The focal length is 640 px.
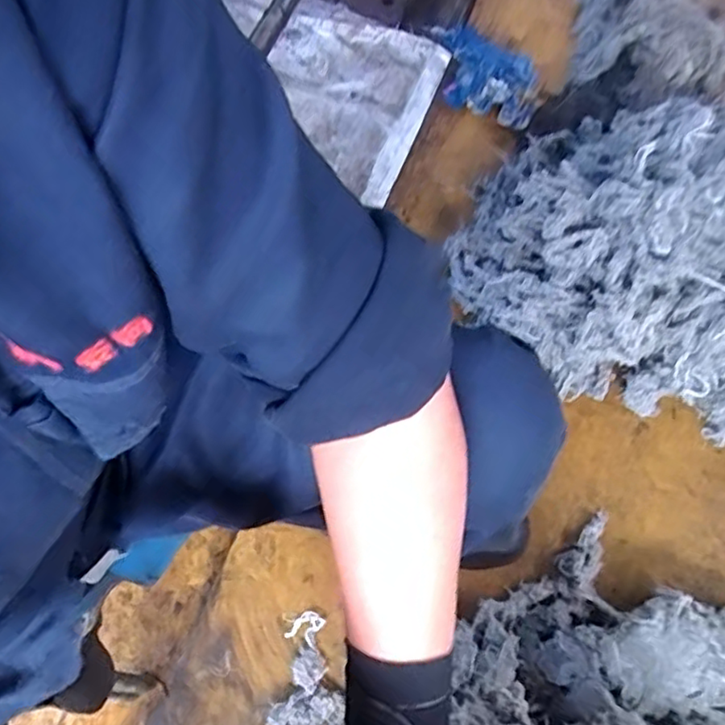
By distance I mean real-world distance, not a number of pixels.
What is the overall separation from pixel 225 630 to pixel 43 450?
0.572 meters

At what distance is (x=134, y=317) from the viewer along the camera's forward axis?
0.765 ft

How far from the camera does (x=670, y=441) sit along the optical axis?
85.3 cm

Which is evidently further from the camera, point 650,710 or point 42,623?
point 650,710

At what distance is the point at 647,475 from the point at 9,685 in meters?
0.735

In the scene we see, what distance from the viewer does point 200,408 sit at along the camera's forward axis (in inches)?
15.73

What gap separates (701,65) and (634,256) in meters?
0.487

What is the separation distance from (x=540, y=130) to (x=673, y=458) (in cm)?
56.2

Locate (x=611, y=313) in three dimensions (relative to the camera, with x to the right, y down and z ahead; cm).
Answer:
(30.3, -5.9, 77.6)

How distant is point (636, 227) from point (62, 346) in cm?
72.3

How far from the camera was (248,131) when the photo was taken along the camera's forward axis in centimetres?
21.3

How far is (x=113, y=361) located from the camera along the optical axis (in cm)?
23.9

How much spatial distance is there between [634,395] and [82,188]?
78.7 cm

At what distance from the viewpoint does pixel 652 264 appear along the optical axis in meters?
0.772

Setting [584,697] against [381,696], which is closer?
[381,696]

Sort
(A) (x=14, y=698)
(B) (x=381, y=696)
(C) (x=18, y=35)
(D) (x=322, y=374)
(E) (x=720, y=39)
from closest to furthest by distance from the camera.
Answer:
(C) (x=18, y=35), (D) (x=322, y=374), (B) (x=381, y=696), (A) (x=14, y=698), (E) (x=720, y=39)

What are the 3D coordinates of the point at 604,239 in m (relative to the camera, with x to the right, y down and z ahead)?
(0.303, -0.153, 0.800)

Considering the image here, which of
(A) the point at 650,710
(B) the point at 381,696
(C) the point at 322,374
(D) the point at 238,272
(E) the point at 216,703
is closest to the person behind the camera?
(D) the point at 238,272

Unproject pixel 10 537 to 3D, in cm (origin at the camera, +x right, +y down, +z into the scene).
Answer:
(-15.4, 7.7, 28.2)

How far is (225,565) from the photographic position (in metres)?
0.793

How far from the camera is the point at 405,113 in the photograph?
1060mm

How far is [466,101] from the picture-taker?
1071 mm

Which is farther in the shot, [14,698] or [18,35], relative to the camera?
[14,698]
